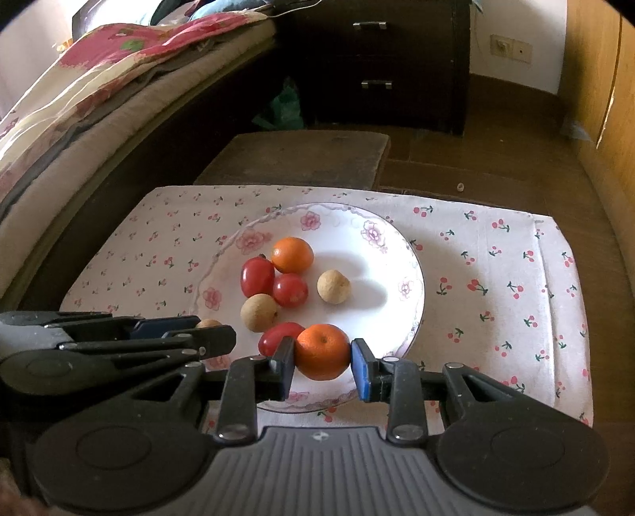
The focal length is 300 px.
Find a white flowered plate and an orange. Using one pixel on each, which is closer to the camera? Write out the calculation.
White flowered plate: pixel (351, 241), depth ≈ 26.5 cm
Orange: pixel (322, 348), depth ≈ 13.8 cm
Depths: 13.8 < 26.5
Answer: orange
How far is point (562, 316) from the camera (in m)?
0.19
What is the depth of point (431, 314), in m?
0.22
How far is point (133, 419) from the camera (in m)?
0.05
